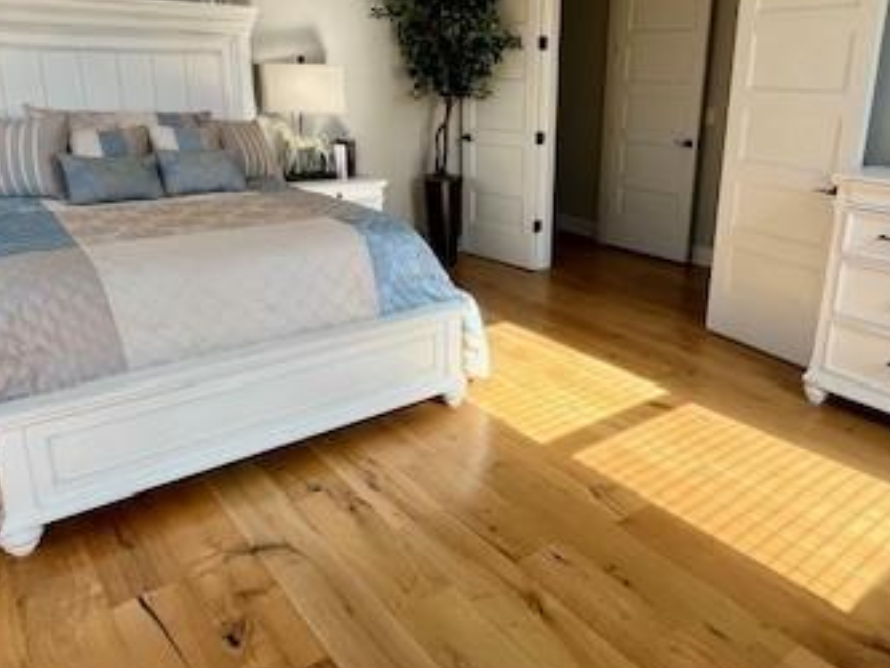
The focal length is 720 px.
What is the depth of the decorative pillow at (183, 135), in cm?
328.8
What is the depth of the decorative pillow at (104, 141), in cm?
310.5
